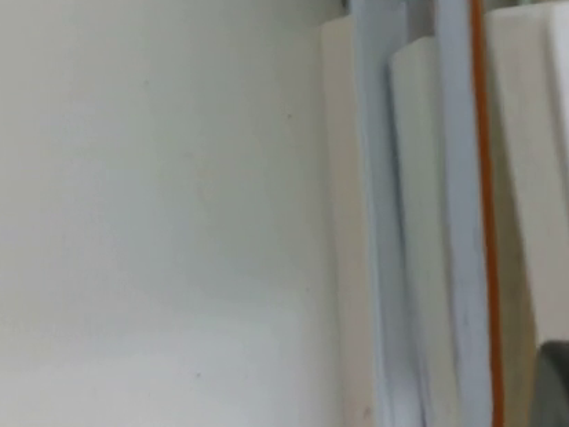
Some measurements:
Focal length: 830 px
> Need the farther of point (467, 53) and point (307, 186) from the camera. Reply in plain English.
Point (307, 186) is deeper.
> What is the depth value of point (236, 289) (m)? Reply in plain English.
0.297 metres or so.
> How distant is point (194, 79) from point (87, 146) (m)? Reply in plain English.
Around 0.047 metres, point to point.
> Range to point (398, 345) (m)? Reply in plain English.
The depth is 0.290 metres.
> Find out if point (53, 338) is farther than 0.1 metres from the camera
Yes
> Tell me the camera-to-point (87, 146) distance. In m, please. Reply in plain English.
Depth: 0.266 metres.
